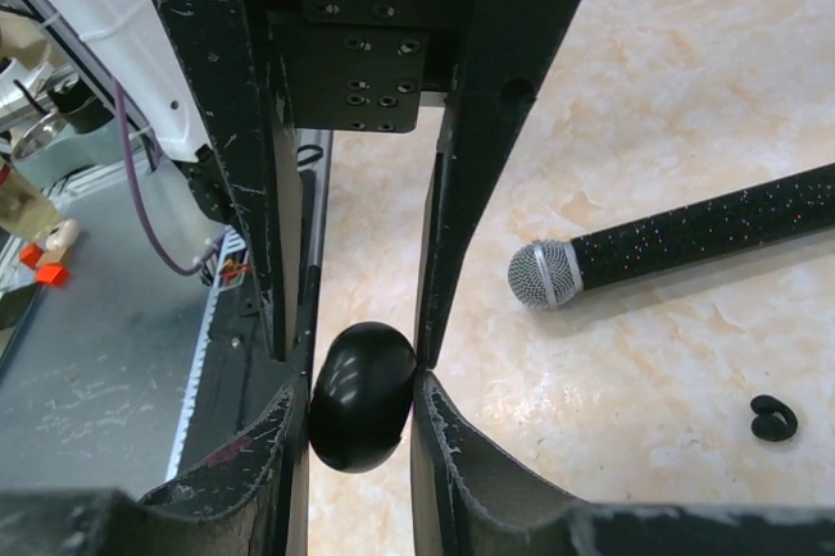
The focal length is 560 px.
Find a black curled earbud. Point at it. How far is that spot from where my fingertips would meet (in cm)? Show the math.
Where the fingertips would meet: pixel (366, 385), depth ≈ 14.9 cm
Black curled earbud: pixel (775, 423), depth ≈ 30.3 cm
Forward = object depth - fingertip depth = 30.3 - 14.9 = 15.4 cm
Right of the fingertips ≈ 22.1 cm
Down from the fingertips ≈ 4.3 cm
Total distance = √(forward² + right² + down²) = √(15.4² + 22.1² + 4.3²) = 27.3 cm
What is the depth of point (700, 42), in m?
0.51
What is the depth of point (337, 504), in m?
0.40
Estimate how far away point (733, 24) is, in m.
0.51
